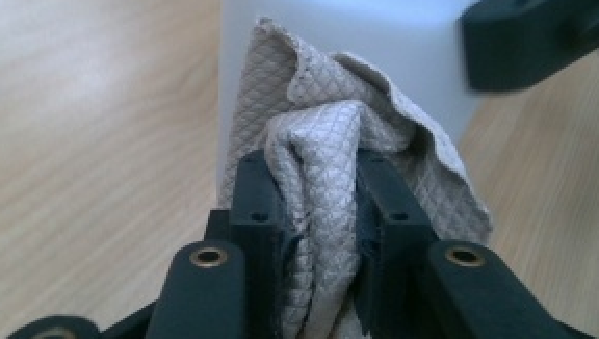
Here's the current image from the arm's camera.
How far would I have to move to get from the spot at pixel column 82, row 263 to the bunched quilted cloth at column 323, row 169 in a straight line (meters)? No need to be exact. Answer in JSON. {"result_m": 0.13}
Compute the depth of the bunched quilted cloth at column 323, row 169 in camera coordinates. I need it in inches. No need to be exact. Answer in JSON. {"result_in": 3}
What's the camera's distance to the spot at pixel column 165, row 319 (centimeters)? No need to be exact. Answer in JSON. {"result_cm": 6}
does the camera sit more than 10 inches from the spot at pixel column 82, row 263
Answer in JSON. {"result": false}
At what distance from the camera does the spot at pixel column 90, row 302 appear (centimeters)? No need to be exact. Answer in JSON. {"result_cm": 16}
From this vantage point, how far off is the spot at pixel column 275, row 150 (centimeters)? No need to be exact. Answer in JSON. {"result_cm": 9}
